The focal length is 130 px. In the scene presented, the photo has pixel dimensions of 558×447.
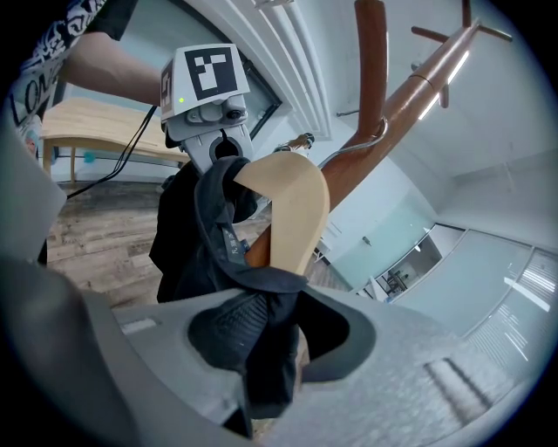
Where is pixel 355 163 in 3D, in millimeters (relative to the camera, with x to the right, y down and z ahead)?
(64, -49, 99)

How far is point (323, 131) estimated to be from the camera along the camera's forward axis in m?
2.31

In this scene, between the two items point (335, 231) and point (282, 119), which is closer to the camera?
point (282, 119)

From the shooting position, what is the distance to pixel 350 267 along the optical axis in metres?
2.57

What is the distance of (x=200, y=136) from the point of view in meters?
0.13

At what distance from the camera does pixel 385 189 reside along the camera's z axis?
2.14 meters

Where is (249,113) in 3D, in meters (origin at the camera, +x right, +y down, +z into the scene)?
(-0.499, -1.721, 1.746)

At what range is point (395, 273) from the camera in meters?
2.47

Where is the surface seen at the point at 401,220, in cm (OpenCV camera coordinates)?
(236.8, -1.3, 205.5)

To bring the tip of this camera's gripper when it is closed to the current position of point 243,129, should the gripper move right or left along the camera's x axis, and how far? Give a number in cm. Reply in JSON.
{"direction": "left", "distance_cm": 4.7}

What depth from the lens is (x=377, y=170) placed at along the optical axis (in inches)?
85.56

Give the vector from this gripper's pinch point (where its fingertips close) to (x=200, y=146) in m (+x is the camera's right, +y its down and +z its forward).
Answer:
(-0.091, -0.145, 0.028)

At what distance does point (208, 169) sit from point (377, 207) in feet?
9.52

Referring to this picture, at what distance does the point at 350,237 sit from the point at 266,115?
282.5 cm

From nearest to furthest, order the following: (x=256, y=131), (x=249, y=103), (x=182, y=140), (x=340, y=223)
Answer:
(x=182, y=140)
(x=249, y=103)
(x=256, y=131)
(x=340, y=223)

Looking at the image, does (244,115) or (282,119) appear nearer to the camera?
(244,115)

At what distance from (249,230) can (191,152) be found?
1.98 m

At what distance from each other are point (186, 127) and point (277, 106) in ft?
8.40

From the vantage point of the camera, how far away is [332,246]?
2.70 meters

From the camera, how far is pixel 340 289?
2400mm

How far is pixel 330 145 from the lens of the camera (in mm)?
2492

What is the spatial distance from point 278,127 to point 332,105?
4.580ft

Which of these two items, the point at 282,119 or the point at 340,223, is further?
the point at 340,223

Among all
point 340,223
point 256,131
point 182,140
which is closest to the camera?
point 182,140

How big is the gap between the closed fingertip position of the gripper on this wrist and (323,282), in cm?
246.8

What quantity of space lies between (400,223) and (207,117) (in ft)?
10.27

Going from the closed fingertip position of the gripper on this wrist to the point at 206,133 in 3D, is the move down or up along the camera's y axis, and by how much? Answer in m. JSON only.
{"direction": "up", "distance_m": 0.162}
